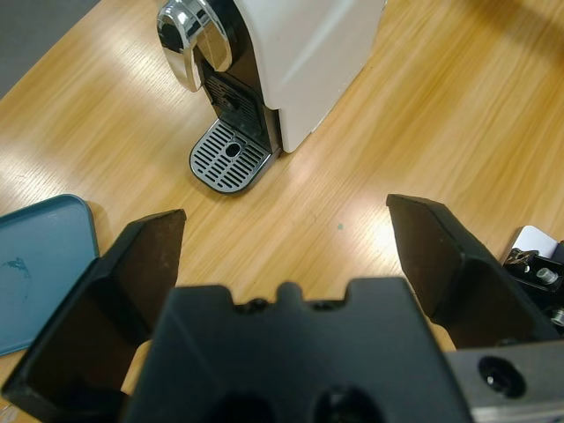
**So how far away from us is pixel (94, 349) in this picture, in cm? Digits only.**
6.9

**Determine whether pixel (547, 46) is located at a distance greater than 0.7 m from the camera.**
no

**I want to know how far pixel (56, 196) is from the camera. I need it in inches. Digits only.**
12.7

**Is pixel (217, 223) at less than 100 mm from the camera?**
no

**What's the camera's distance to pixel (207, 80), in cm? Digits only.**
25.1

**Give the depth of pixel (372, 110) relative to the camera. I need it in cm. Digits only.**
34.5

